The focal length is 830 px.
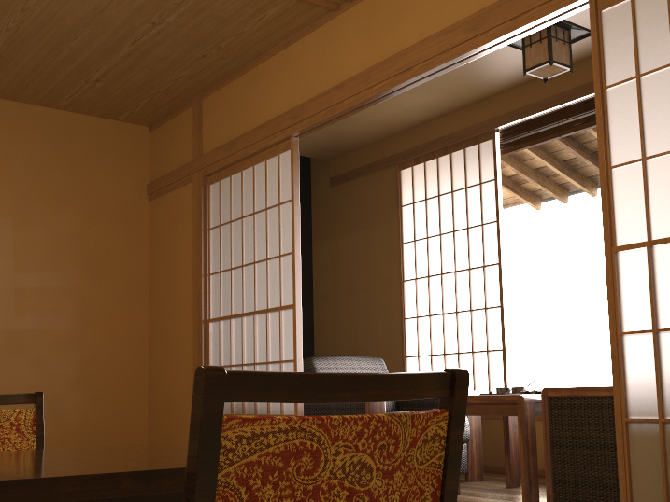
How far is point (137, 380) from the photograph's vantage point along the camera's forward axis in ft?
18.8

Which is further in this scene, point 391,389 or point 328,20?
point 328,20

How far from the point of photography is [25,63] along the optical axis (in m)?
4.91

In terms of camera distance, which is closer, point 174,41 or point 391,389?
point 391,389

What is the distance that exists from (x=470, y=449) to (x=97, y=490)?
3485mm

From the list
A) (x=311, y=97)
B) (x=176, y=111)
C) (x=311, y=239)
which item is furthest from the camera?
(x=311, y=239)

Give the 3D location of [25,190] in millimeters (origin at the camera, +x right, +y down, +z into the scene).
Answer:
(-2050, -400, 5445)

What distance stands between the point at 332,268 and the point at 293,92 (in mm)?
2587

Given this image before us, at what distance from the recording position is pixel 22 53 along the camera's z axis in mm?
4767

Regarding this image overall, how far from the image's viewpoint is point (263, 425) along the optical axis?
1083mm

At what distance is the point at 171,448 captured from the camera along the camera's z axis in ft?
8.17

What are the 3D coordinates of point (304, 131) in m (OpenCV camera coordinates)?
(-0.17, -0.65, 4.52)

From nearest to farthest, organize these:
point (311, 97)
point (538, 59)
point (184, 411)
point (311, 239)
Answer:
point (538, 59) < point (311, 97) < point (184, 411) < point (311, 239)

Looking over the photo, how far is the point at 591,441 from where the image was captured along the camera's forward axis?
3310 millimetres

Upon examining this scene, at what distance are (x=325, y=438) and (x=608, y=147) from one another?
87.3 inches

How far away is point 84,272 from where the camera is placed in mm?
5605

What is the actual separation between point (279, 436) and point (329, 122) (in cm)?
343

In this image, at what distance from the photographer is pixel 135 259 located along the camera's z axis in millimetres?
5854

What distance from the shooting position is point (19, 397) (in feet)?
10.4

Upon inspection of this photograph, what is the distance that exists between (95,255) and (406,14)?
288 cm

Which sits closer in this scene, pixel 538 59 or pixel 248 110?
pixel 538 59

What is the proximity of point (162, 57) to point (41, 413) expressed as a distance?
2473 mm

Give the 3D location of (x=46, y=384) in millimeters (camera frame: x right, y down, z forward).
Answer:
(-1891, 877, 5317)
